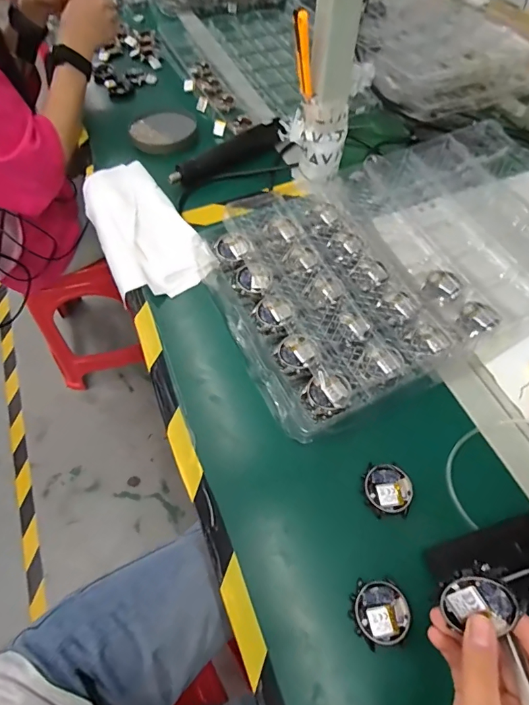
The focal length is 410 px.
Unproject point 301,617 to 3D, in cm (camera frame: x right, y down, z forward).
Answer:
(7.1, 51.3, 80.4)

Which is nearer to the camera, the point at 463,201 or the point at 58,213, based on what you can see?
the point at 463,201

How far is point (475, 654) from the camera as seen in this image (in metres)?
0.257

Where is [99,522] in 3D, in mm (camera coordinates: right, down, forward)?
(-438, 452, 1101)

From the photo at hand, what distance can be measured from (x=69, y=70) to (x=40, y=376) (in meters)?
0.881

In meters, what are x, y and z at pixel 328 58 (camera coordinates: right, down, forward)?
(0.076, -0.344, 0.486)

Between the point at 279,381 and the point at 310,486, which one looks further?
the point at 310,486

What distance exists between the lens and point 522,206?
0.572 metres

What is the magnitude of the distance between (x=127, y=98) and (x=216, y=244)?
1.518ft

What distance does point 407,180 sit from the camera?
60.9 cm

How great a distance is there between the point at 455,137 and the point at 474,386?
39.5 cm

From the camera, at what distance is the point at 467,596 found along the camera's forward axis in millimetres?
266

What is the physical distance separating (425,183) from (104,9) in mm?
599

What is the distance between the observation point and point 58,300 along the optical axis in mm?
1008

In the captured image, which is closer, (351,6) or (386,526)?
(351,6)

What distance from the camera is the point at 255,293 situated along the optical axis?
512 mm

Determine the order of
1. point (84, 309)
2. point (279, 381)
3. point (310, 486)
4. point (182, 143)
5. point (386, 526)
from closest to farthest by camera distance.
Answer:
point (279, 381) < point (182, 143) < point (386, 526) < point (310, 486) < point (84, 309)

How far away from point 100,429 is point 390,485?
102.6 centimetres

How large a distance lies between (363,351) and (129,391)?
967mm

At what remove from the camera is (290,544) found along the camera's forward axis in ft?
2.872

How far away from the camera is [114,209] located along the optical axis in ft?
1.937

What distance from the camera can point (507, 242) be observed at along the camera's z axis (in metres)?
0.547

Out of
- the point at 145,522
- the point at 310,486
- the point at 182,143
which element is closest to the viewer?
the point at 182,143
